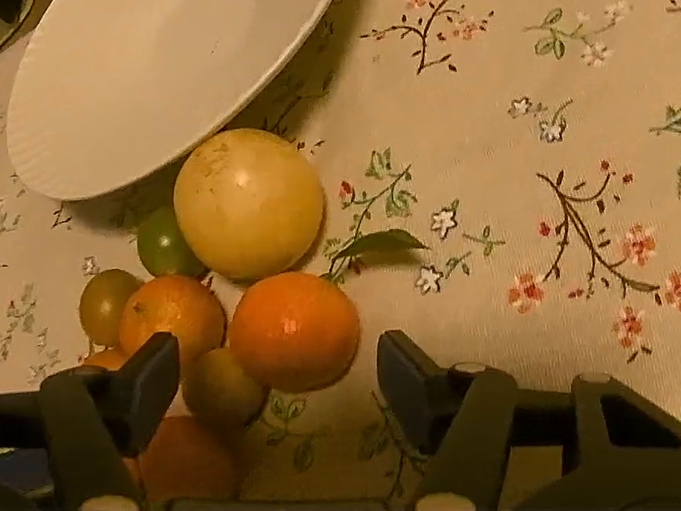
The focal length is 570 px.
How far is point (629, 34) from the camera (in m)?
0.156
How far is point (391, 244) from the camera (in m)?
0.174
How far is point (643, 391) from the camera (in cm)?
11.8
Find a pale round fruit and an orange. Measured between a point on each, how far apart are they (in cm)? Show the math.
Pale round fruit: at (249, 201), depth ≈ 17.5 cm
Orange: at (294, 330), depth ≈ 15.5 cm
Offset across the image ≈ 3.8 cm
Depth offset = 17.5 − 15.5 = 2.0 cm
Total distance = √(offset across the image² + depth offset²) = √(3.8² + 2.0²) = 4.3 cm
